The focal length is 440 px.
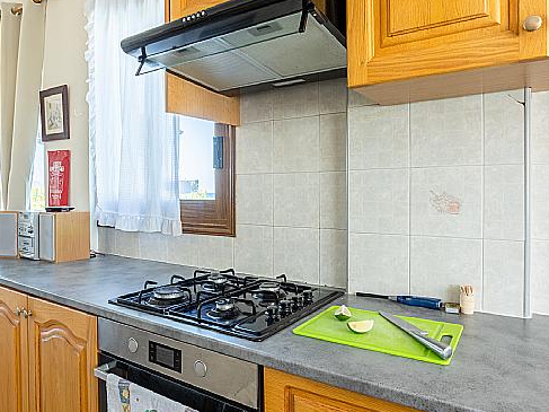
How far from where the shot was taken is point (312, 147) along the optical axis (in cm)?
164

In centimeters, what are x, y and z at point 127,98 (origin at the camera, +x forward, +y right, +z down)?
(207, -69, -51)

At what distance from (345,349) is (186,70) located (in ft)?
3.54

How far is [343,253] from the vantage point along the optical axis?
1.59 m

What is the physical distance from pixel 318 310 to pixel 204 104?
0.93 meters

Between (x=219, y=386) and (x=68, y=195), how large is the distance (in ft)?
6.11

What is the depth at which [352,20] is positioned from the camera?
111 cm

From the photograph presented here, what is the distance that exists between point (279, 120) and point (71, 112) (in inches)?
56.7

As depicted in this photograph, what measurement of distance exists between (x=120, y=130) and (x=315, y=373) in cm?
162

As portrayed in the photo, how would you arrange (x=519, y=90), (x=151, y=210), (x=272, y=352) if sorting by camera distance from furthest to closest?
(x=151, y=210) → (x=519, y=90) → (x=272, y=352)

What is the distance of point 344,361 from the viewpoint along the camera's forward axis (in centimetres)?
96

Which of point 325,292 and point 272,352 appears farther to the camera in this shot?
point 325,292

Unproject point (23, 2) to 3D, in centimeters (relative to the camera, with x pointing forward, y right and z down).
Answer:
(277, -159, -129)

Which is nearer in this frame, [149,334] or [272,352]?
[272,352]

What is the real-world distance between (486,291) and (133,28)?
1.81 metres

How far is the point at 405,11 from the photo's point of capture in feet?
3.39

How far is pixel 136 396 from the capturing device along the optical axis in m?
1.30

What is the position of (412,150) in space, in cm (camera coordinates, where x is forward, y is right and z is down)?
(137, 43, -17)

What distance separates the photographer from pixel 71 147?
2546 millimetres

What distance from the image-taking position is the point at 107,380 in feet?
4.47

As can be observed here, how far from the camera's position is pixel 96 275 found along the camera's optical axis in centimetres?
186

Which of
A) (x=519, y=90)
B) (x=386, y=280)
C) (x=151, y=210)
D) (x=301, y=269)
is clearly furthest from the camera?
(x=151, y=210)
